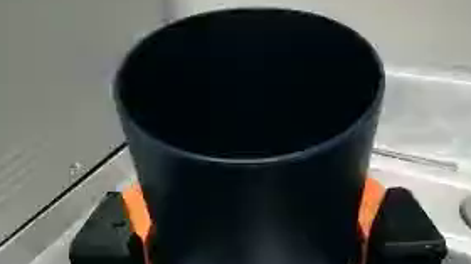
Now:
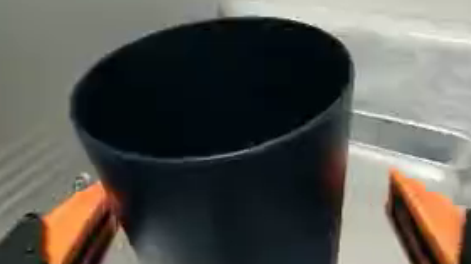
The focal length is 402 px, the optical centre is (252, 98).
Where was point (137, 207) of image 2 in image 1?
moved
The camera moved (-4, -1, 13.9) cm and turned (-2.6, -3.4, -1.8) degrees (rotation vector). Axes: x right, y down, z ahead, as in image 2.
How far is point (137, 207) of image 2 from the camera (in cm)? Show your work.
Match in image 1: it moved, so can't triangulate
Depth by eye: about 10.6 cm
